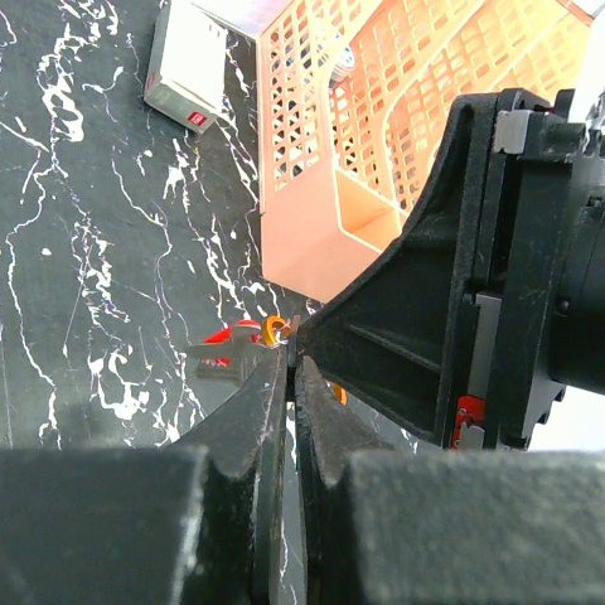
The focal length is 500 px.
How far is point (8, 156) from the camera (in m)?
0.295
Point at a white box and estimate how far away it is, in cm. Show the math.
Position in the image: (188, 51)
Opposite edges: (150, 59), (223, 71)
Span in pixels = √((223 - 150)² + (71 - 59)²) = 74 px
Physical span ≈ 6.1 cm
Distance = focal length · physical span / span in pixels = 500 · 6.1 / 74 = 41.2 cm
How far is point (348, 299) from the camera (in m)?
0.160
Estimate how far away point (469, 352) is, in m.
0.130
